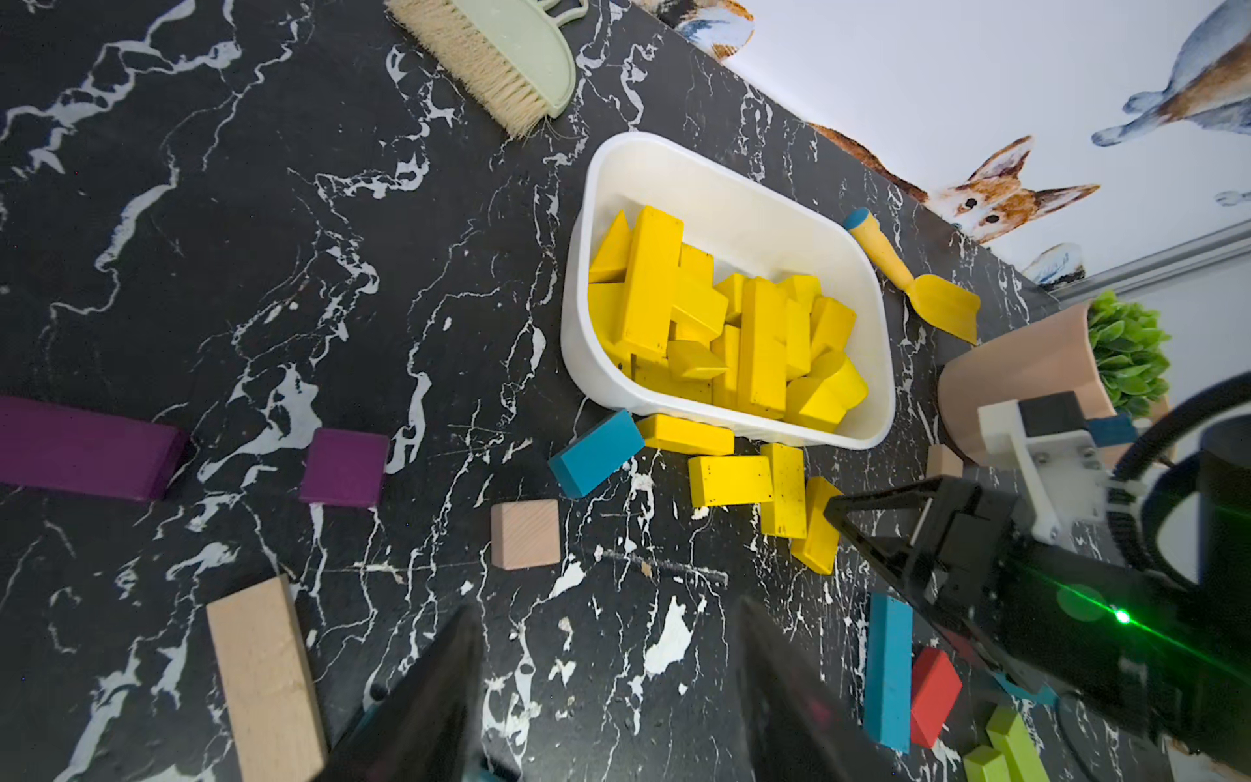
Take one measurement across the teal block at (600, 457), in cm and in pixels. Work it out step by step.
Actual span ≈ 2.5 cm
Edge pixels: (584, 435), (611, 473)
Apparent span = sqrt((611 - 584)^2 + (473 - 435)^2) = 47 px
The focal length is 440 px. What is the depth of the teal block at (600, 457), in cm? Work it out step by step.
Depth = focal length * actual span / apparent span = 440 * 2.5 / 47 = 23.4 cm
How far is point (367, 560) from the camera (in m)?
0.21
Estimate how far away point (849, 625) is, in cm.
32.2
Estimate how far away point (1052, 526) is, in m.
0.21
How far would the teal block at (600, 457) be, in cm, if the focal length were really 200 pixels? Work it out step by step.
Depth = focal length * actual span / apparent span = 200 * 2.5 / 47 = 10.6 cm
